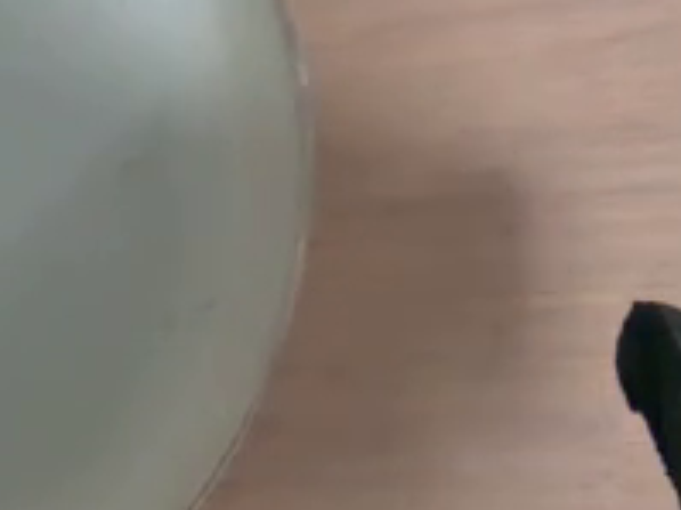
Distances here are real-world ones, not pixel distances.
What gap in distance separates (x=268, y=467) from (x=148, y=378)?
2.1cm

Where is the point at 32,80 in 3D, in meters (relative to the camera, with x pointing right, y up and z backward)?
(-0.046, 0.026, -0.166)

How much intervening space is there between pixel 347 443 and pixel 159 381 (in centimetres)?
2.8

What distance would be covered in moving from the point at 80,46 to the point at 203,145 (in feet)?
0.081

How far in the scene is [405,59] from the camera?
16.7cm

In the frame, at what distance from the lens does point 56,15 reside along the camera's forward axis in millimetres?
163

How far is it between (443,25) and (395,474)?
2.51 inches

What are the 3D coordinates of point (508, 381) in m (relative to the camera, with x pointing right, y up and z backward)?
(0.022, -0.018, -0.161)

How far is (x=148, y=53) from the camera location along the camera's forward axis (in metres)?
0.160

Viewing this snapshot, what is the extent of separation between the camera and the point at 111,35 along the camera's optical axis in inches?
6.36

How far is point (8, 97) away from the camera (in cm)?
16.6

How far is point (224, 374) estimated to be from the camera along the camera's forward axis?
14.9 cm

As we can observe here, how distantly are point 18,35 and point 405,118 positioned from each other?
58 millimetres

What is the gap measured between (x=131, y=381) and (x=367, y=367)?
0.033 m

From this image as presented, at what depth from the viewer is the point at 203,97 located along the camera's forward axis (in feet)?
0.519

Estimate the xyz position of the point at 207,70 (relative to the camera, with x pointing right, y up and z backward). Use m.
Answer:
(-0.019, 0.025, -0.156)

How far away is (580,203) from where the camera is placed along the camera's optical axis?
16.4cm

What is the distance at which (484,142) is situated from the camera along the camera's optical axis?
0.165 m
